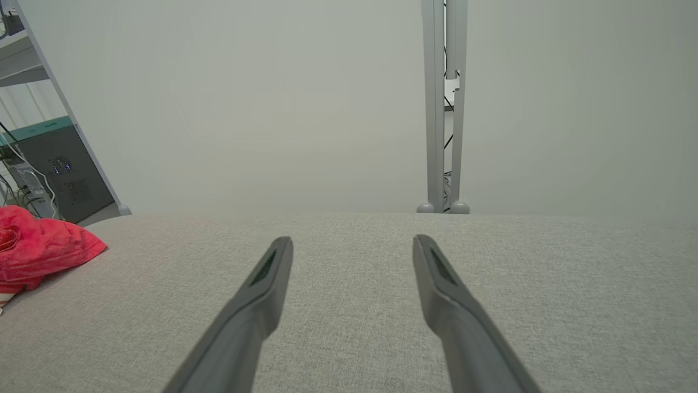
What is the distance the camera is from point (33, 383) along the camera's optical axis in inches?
8.57

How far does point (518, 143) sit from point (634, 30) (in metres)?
0.225

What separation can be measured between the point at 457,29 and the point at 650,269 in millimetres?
435

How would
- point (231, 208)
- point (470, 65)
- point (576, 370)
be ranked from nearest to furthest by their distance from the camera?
1. point (576, 370)
2. point (470, 65)
3. point (231, 208)

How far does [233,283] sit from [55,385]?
14.4cm

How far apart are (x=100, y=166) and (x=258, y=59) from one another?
0.658 m

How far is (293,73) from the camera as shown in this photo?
1.996 feet

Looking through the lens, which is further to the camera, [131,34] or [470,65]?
[131,34]

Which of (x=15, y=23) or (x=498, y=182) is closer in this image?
(x=498, y=182)

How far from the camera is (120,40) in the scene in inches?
26.52

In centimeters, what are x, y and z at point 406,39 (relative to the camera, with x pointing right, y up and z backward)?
(10.1, 27.5, -52.7)

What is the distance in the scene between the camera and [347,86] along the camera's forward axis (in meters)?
0.592

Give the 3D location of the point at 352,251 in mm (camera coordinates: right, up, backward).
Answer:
(3, -58, -313)

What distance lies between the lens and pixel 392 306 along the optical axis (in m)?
0.236

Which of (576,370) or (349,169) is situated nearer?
(576,370)

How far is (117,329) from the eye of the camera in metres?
0.256

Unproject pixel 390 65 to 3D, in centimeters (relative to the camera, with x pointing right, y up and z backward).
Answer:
(7.7, 24.1, -55.3)

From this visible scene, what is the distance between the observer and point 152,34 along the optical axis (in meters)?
0.647

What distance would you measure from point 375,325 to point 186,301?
17.8 centimetres

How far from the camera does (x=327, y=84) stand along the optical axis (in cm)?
60.1

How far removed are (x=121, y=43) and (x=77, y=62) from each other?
0.568 ft

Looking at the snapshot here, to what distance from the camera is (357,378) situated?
186 mm

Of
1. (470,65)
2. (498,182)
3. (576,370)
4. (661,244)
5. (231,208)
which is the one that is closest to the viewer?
(576,370)
